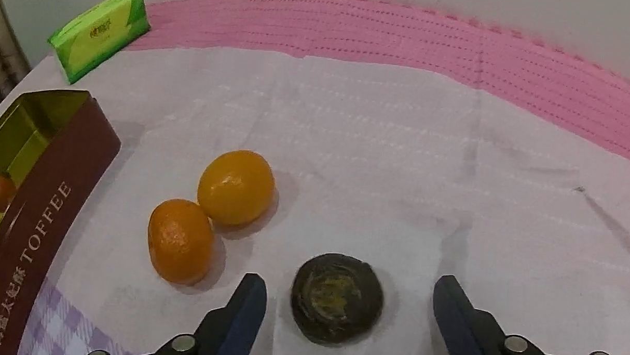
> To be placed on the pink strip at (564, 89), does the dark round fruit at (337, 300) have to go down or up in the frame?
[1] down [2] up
[2] up
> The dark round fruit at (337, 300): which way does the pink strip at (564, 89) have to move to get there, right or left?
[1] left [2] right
[1] left
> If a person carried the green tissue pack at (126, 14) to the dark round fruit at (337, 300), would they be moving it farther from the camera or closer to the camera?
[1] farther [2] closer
[2] closer
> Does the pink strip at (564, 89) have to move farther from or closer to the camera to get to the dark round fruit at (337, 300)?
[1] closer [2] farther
[1] closer
